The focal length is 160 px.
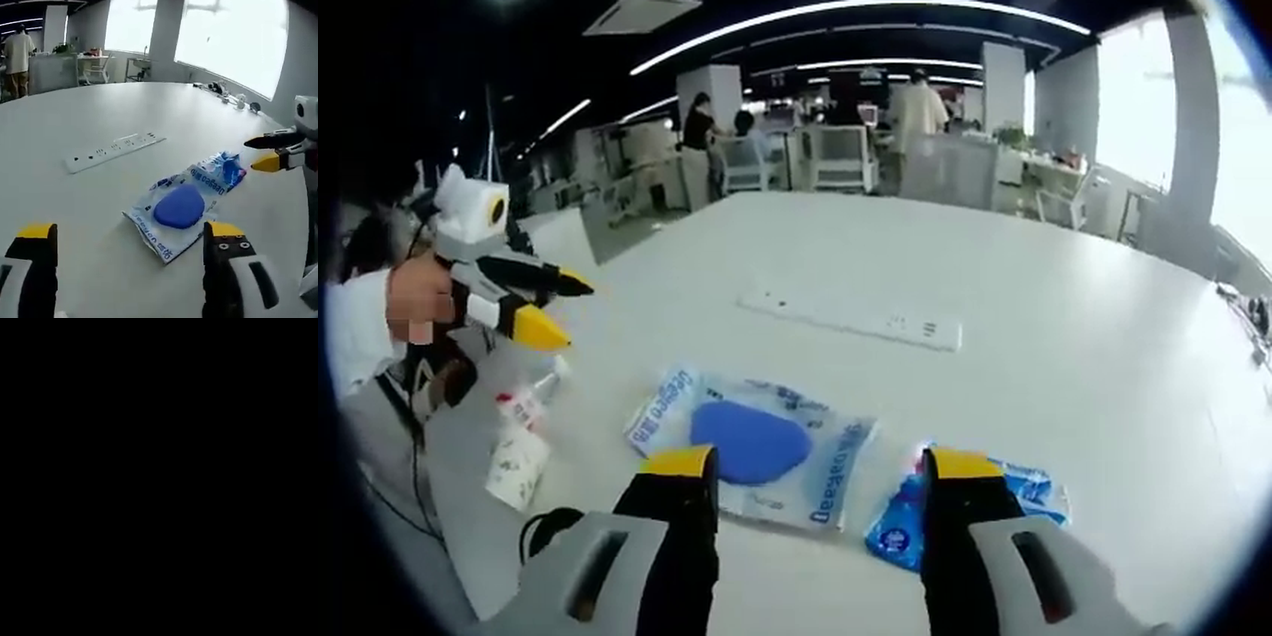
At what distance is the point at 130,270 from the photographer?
0.18 meters

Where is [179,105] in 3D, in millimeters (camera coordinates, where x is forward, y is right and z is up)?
(787, 111, 269)

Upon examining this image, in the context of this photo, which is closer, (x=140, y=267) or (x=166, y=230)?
(x=140, y=267)

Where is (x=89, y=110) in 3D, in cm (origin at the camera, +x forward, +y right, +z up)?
(52.3, -24.3, 17.5)

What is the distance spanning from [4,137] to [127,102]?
1.665 ft

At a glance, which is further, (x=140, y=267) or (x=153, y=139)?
(x=153, y=139)

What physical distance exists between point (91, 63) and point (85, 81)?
0.96 metres

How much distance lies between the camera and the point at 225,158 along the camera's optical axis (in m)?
0.45

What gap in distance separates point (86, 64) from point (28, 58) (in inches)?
88.37

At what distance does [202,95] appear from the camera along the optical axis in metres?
1.16

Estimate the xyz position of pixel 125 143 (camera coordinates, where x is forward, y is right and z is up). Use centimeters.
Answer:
(41.2, -8.7, 4.2)

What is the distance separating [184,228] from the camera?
0.824 feet

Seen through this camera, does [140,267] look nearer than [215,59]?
Yes

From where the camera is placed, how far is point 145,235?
0.21 m

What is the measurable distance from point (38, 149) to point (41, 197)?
0.15 m

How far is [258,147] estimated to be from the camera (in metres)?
0.28

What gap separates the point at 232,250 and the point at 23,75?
272.2cm

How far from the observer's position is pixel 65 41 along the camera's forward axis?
3939 millimetres

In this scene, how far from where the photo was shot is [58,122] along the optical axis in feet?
1.36

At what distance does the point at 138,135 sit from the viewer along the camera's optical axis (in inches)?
18.02

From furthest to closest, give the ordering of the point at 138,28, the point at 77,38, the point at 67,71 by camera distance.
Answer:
the point at 77,38 → the point at 138,28 → the point at 67,71

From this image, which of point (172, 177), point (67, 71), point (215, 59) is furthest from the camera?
point (215, 59)

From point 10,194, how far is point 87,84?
8.049 ft
